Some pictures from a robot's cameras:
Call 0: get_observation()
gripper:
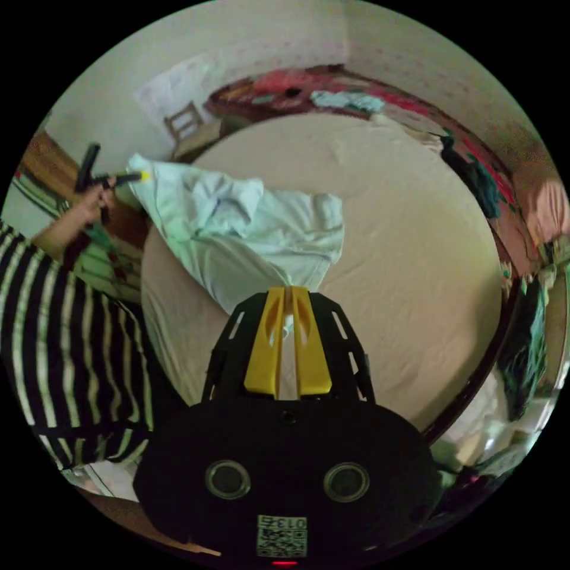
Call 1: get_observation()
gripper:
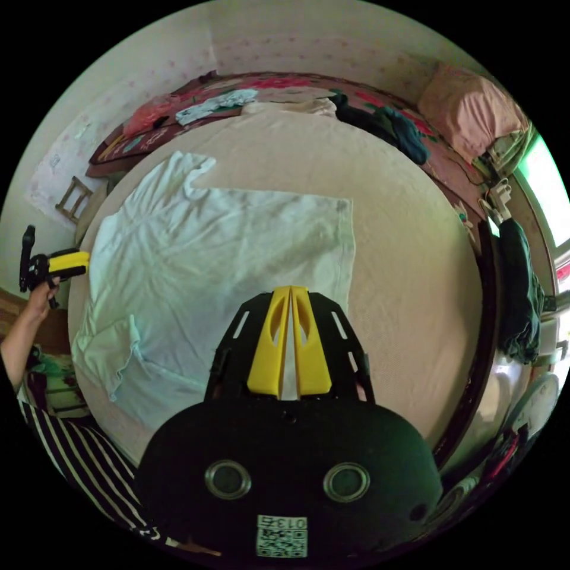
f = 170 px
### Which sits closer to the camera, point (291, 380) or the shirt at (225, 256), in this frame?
Point (291, 380)

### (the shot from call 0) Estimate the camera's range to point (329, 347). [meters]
~0.074 meters

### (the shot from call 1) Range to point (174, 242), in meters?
~0.243 meters

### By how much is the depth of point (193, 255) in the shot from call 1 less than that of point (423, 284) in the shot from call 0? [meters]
0.040 meters

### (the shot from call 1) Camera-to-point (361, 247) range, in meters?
~0.235 meters

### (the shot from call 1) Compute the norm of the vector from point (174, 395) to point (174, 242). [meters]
~0.250 meters

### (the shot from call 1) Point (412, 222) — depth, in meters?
~0.247 meters

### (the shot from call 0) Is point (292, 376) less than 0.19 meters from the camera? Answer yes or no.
No

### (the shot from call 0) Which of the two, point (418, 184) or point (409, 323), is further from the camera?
Point (418, 184)

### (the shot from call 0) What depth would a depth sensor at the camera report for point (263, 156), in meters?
~0.412 meters

